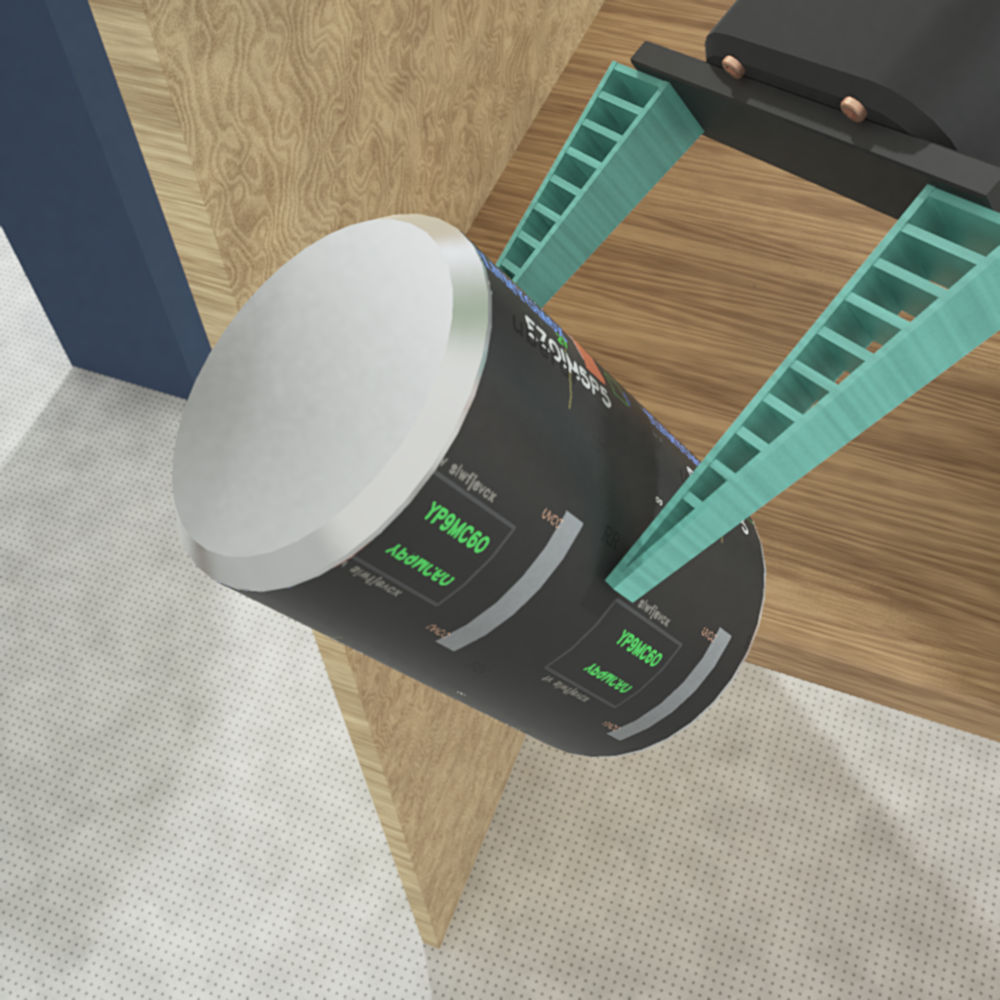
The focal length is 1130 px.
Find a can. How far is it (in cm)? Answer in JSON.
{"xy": [456, 493], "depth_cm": 17.5}
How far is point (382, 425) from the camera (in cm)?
17.6
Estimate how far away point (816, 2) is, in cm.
21.4
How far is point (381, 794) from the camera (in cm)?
87.6
